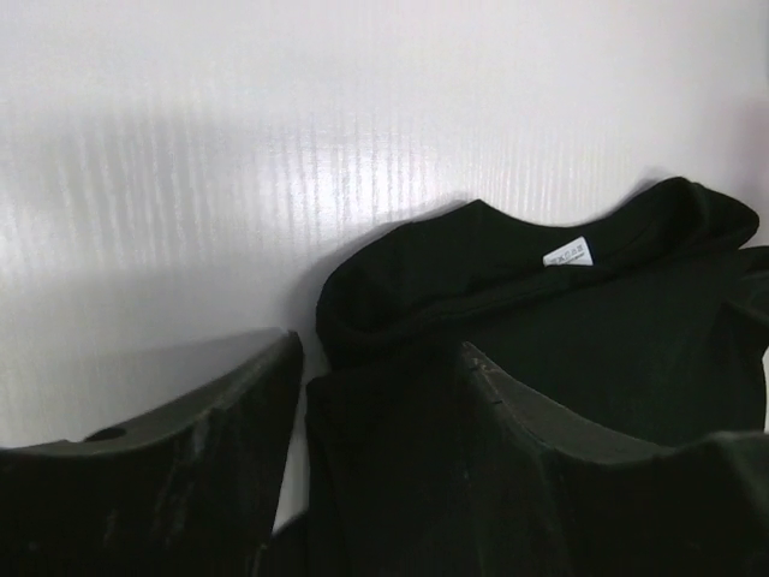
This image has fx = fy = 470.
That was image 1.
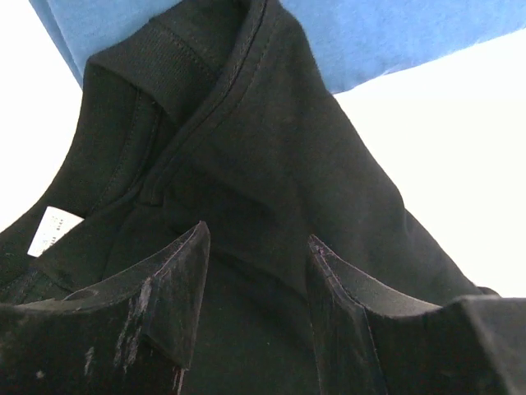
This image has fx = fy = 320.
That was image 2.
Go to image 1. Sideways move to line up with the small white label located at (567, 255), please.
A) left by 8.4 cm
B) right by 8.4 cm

B

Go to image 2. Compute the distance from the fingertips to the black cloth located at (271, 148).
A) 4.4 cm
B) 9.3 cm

A

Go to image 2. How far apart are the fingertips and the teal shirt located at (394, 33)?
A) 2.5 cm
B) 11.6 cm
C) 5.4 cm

B

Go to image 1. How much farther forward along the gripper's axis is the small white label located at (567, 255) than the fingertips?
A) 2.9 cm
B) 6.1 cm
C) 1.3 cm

B

